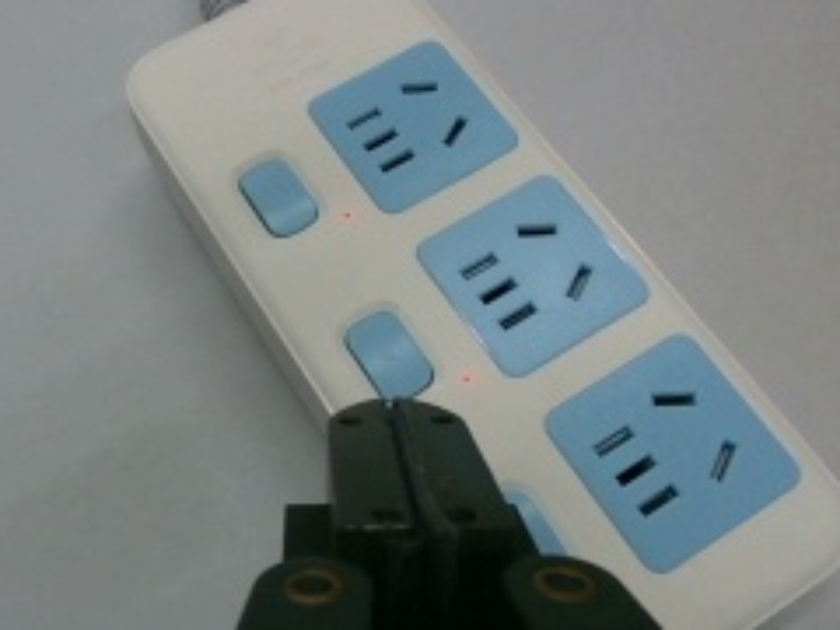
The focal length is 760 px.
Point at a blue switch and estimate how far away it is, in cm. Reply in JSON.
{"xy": [383, 348], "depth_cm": 14.6}
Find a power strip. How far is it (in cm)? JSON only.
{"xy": [439, 278], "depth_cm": 15.0}
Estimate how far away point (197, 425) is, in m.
0.17
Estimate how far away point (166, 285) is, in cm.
18.5
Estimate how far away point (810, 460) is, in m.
0.14
